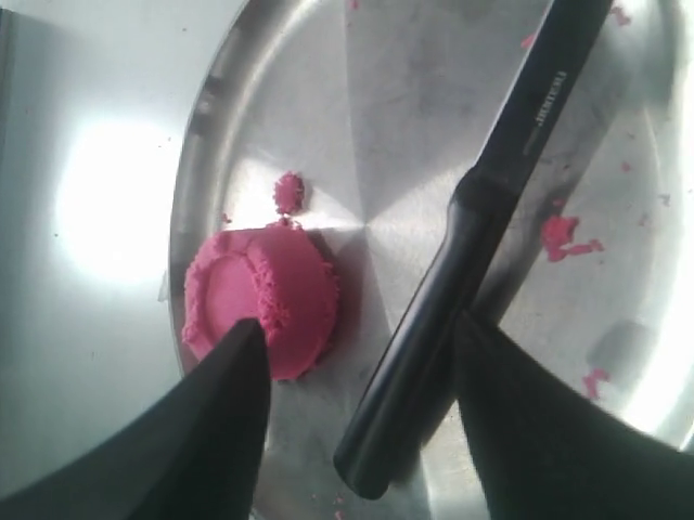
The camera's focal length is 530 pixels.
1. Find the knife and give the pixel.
(477, 217)
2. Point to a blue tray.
not in this picture
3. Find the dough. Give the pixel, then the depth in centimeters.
(255, 298), 21.5 cm
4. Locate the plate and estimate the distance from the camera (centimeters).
(401, 120), 22.0 cm
